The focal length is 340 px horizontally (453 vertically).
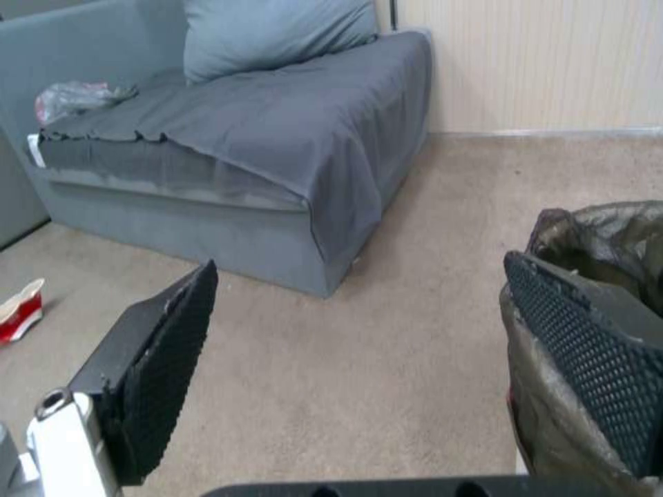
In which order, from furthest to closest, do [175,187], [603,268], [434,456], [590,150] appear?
1. [590,150]
2. [175,187]
3. [434,456]
4. [603,268]

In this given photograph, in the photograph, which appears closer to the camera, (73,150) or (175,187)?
(175,187)

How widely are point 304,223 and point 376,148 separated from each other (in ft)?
0.638

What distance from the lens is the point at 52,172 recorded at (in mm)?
1112

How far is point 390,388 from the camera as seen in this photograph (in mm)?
570

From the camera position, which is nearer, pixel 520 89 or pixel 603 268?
pixel 603 268

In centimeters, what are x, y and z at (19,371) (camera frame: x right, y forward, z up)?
(-69.0, 75.8, -19.2)

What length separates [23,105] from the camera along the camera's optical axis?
46.72 inches

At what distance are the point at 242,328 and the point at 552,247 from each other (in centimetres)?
57.5

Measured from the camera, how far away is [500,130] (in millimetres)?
1152

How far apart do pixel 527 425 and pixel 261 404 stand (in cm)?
42.1

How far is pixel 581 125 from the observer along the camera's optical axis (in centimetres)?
103.3

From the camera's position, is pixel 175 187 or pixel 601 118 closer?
pixel 175 187

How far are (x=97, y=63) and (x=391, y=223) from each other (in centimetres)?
128.1

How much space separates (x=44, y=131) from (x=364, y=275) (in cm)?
104.6

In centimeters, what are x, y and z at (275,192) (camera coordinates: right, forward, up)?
(-9.5, 60.9, 8.5)

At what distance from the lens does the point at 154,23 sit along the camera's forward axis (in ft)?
4.909

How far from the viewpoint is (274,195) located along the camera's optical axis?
0.619 metres

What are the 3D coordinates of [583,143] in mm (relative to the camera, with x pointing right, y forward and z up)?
(762, 1007, 254)

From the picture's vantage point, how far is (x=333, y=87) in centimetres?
74.3

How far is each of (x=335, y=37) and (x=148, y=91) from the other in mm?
693

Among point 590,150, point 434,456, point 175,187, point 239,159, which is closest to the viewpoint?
point 434,456

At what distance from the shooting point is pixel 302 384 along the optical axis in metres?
0.594
